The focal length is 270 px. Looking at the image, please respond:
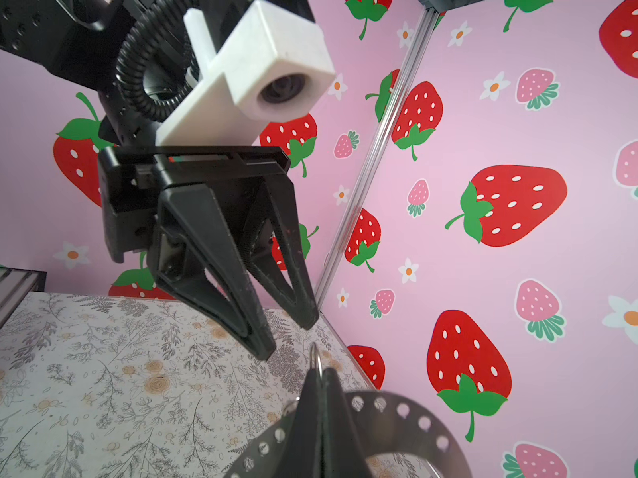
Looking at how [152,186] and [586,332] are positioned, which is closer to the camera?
[152,186]

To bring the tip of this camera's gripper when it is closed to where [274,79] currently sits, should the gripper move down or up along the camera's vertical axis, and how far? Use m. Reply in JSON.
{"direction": "up", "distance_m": 0.101}

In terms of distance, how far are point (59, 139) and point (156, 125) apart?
591 mm

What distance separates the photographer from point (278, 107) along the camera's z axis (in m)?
0.11

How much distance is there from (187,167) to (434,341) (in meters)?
0.64

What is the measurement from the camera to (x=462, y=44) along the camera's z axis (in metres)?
0.69

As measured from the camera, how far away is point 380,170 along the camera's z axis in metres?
0.85

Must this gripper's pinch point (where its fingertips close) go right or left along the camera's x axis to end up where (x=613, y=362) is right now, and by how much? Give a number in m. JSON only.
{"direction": "right", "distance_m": 0.430}

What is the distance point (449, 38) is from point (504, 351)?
2.486 feet

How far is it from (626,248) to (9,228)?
1103 millimetres

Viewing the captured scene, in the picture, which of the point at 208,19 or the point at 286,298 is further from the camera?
the point at 286,298

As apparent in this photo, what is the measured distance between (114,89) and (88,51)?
0.082 ft

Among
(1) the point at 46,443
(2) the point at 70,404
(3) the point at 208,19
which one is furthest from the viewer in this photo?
(2) the point at 70,404

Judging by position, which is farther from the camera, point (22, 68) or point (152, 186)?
point (22, 68)

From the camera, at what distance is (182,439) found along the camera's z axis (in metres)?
0.41

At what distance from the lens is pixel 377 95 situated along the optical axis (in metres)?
0.81

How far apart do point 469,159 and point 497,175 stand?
0.259ft

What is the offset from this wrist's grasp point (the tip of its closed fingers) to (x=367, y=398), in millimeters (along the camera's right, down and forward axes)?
(19, 13, 15)

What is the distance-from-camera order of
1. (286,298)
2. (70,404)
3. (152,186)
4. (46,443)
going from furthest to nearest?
1. (70,404)
2. (46,443)
3. (286,298)
4. (152,186)

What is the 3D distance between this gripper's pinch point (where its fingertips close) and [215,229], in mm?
74

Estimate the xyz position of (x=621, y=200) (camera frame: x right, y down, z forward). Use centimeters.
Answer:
(47.2, -5.7, 40.9)

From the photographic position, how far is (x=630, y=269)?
15.35 inches

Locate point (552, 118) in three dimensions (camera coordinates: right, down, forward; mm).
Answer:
(448, -218, 503)

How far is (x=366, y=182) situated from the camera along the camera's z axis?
2.875 feet

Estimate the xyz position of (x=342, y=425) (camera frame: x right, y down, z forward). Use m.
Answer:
(0.006, 0.044, 0.069)

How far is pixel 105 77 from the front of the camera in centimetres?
17.1

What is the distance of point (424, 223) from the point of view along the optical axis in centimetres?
69.4
